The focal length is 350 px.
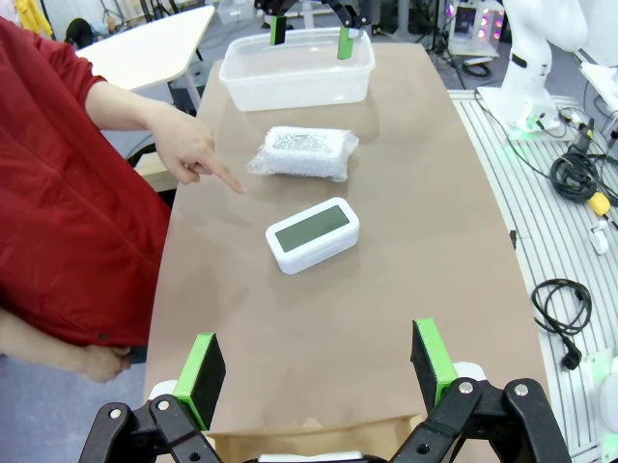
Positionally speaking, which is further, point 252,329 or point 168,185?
point 168,185

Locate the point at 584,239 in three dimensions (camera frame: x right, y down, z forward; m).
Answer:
(0.646, 0.006, 0.654)

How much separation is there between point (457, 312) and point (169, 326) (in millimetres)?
437

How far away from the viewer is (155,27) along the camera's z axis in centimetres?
115.3

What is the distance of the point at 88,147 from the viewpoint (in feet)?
1.700

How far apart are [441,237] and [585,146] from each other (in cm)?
66.6

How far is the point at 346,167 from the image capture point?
605 millimetres

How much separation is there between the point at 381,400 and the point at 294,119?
0.572 metres

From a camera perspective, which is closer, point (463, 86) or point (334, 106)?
point (334, 106)

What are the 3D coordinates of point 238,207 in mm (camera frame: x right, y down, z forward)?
(-131, -52, 611)

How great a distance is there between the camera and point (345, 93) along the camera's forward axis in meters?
0.707

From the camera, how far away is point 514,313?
0.467 meters

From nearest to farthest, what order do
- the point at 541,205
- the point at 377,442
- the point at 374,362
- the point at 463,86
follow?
the point at 377,442, the point at 374,362, the point at 541,205, the point at 463,86

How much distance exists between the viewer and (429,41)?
8.053 ft

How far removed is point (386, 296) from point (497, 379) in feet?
0.682

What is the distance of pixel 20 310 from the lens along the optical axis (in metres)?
0.441

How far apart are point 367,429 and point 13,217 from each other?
1.922 feet

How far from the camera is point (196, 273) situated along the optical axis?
21.64 inches

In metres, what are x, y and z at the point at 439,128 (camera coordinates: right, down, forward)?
(0.268, -0.227, 0.678)

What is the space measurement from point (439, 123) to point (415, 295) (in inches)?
15.54

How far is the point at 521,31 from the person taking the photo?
626 mm

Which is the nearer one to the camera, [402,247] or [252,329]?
[252,329]

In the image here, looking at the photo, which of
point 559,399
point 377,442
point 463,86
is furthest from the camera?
point 463,86
